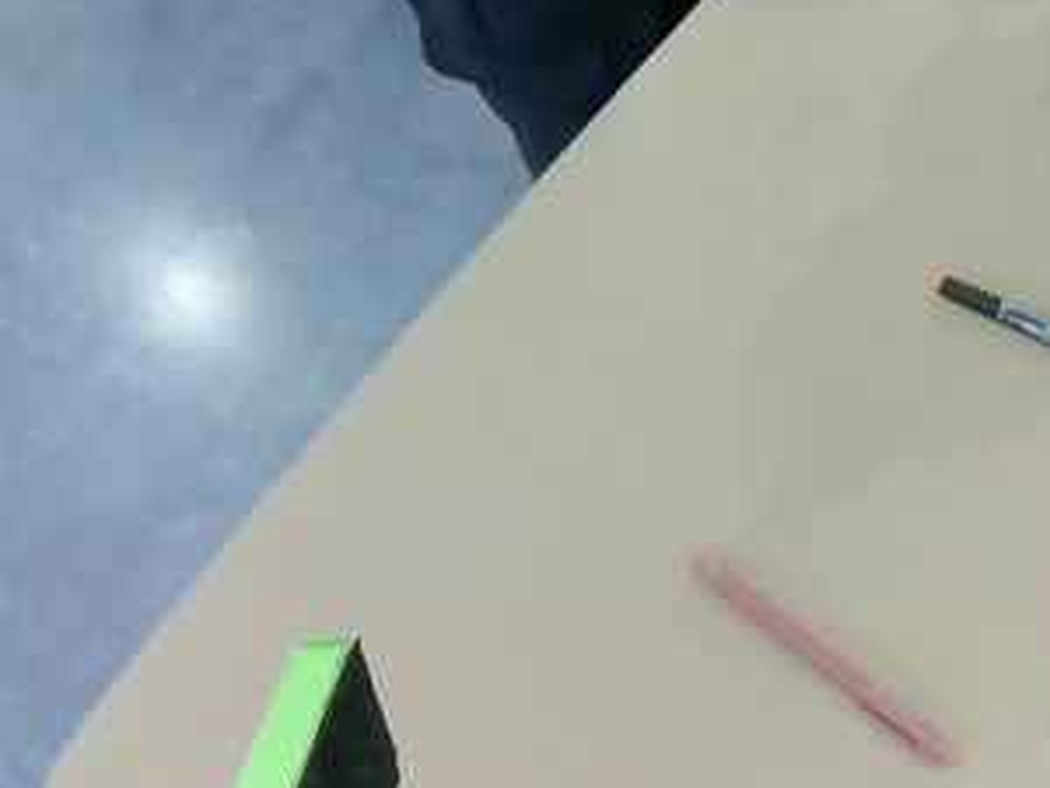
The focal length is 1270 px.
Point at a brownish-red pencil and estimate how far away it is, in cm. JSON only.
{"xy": [824, 656], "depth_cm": 52.9}
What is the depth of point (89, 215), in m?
1.950
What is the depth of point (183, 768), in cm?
54.9
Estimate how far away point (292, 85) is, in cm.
199.1
